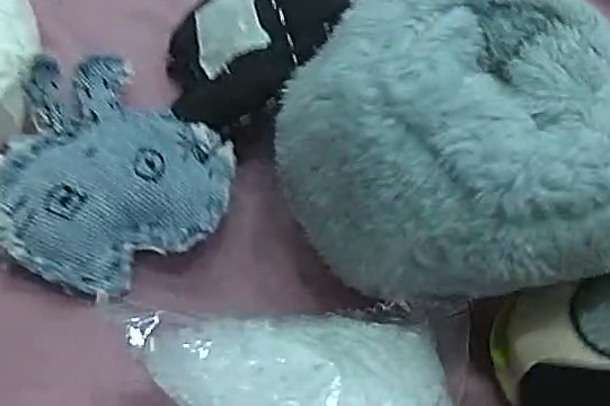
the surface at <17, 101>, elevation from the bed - 2 centimetres
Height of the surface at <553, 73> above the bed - 8 centimetres
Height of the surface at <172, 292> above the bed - 0 centimetres
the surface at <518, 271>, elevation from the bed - 6 centimetres
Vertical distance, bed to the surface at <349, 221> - 5 centimetres
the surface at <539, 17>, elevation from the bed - 8 centimetres
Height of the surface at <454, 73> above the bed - 7 centimetres
